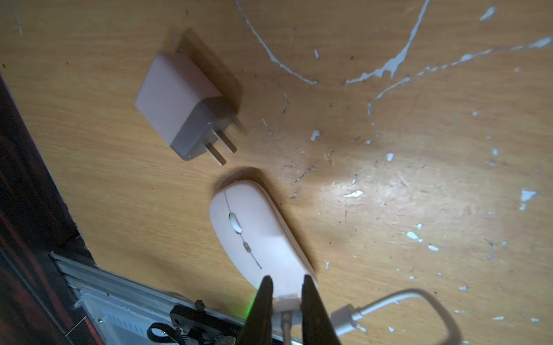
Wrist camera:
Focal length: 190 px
[request] Roughly how far is the slim pale pink wireless mouse @ (x=254, y=233) from the spot at (x=69, y=40) in the actual scene? A rough figure will do.
[reply] about 18 centimetres
[request] Roughly how far is the pink charger @ (x=179, y=104) from the spot at (x=355, y=272) in the actual scene? A rough figure will do.
[reply] about 17 centimetres
[request] Roughly how far is the spot at (x=350, y=32) from the spot at (x=240, y=241) in the actual scene? A rough figure will do.
[reply] about 14 centimetres
[request] Roughly how far is the spot at (x=499, y=331) from the spot at (x=459, y=254) in the actual scene? A rough figure will do.
[reply] about 8 centimetres
[request] depth from camera for the pink charger @ (x=179, y=104)
A rough figure will do.
[reply] about 11 centimetres
[request] What's the distance from my viewpoint to the slim pale pink wireless mouse @ (x=254, y=233)? A rough figure will do.
[reply] about 14 centimetres
